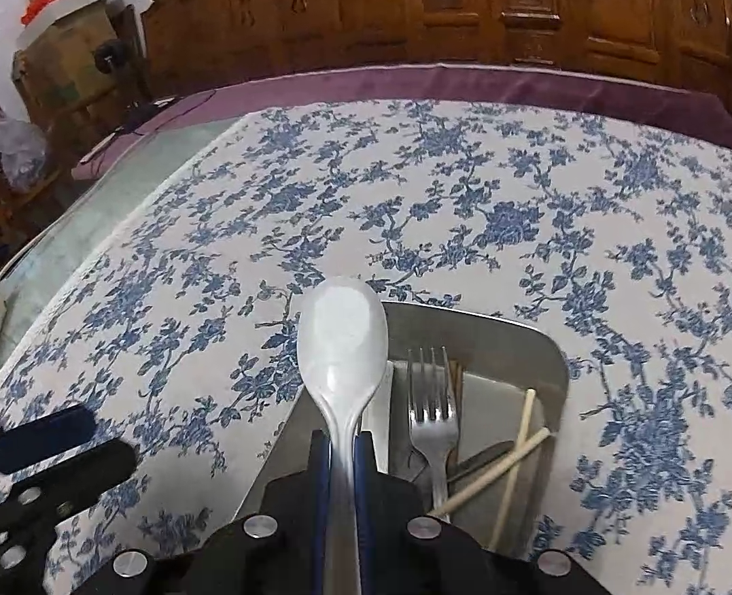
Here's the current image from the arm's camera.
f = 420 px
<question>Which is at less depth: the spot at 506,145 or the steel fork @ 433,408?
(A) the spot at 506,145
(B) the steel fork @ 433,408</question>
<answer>(B)</answer>
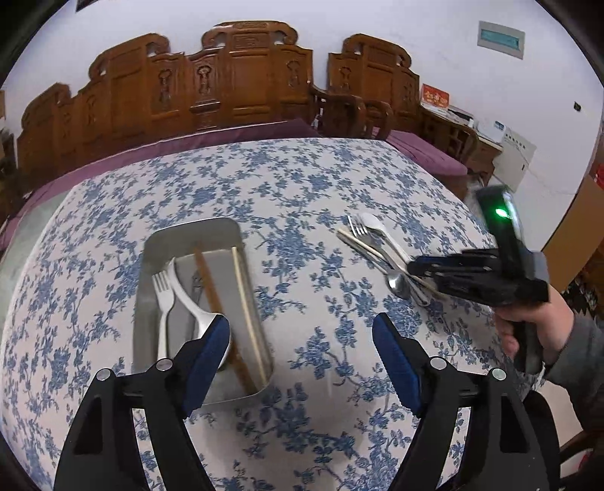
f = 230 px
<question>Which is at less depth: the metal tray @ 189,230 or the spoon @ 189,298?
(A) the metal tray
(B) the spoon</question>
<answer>(B)</answer>
